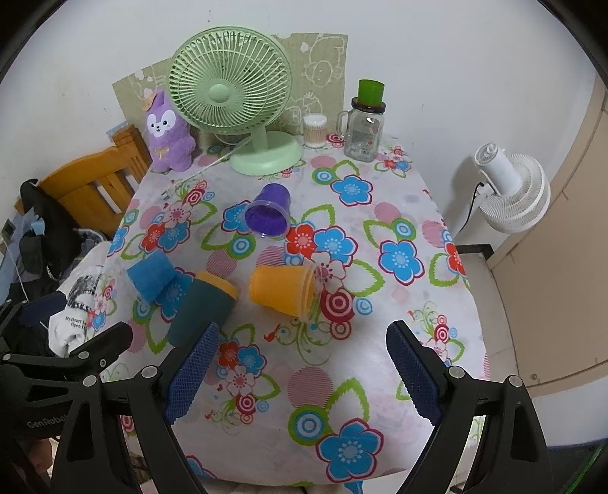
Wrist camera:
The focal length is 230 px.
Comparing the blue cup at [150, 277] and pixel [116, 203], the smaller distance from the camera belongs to the blue cup at [150, 277].
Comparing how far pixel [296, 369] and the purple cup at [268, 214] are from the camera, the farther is the purple cup at [268, 214].
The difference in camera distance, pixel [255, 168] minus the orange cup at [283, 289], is 0.198 meters.
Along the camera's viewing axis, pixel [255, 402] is 0.259 meters out.
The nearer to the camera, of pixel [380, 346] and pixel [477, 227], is pixel [380, 346].
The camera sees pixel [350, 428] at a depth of 0.236 meters.
